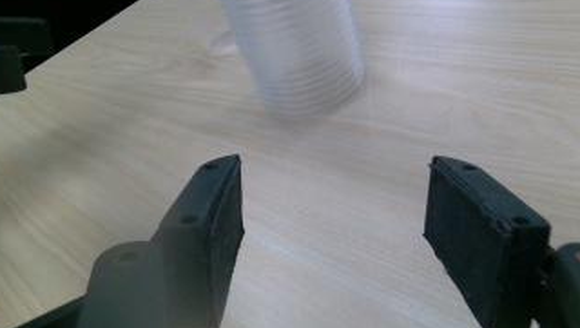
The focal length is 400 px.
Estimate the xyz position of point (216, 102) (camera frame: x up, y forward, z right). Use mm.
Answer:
(44, 283, -52)

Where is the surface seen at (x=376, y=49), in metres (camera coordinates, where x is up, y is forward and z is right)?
(0.078, 0.266, 0.059)

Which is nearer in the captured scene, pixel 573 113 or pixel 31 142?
pixel 573 113

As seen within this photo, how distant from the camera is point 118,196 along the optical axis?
0.784 ft

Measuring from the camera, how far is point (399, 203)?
0.564 feet

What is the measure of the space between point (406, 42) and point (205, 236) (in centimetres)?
23.2

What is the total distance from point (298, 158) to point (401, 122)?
0.06 metres

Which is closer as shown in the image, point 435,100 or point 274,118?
point 435,100

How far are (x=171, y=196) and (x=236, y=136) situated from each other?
5.3cm

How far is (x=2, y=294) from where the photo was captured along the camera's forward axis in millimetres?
211

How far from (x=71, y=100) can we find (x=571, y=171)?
38.4 cm

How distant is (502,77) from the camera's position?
0.21 m

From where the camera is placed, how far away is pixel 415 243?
0.16 meters

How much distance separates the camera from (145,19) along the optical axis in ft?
1.56

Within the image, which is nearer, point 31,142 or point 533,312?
point 533,312

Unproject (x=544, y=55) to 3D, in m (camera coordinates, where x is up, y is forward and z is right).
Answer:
(0.060, 0.210, 0.139)

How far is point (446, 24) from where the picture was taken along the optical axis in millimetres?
262

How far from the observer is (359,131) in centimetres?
21.3

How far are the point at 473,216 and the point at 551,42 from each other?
0.19m

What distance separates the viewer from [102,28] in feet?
1.65

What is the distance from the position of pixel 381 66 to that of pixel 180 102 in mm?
150

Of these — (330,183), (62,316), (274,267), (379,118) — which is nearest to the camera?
(62,316)

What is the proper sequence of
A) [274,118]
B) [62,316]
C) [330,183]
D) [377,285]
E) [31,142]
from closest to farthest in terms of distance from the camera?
[62,316], [377,285], [330,183], [274,118], [31,142]
